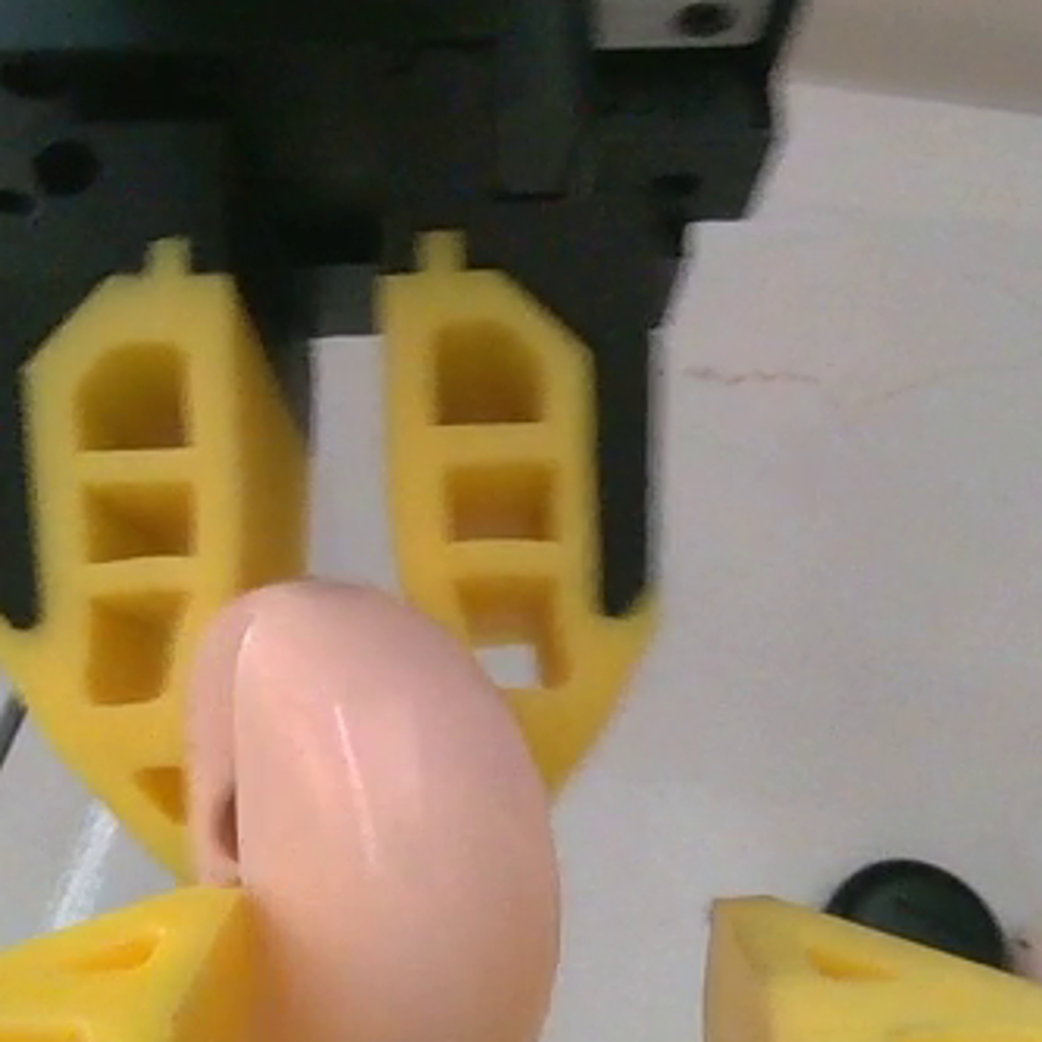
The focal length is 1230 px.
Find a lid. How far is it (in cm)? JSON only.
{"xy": [398, 921], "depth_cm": 7.8}
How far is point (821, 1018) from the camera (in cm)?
7.1
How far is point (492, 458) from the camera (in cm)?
11.5
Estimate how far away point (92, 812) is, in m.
0.359
